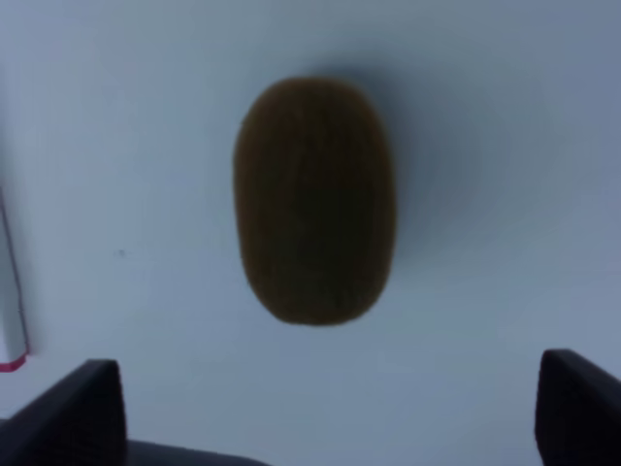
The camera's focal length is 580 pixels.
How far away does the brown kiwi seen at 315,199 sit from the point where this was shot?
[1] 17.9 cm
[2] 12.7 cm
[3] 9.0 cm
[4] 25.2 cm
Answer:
1
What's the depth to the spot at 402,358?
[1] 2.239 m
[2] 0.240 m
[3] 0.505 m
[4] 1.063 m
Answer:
2
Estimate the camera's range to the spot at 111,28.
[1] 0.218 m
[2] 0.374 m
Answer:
1
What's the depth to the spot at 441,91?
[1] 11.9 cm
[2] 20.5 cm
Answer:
2
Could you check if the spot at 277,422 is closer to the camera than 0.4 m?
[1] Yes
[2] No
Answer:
1
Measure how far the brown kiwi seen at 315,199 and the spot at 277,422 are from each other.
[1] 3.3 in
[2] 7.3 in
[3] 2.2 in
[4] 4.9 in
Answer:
4
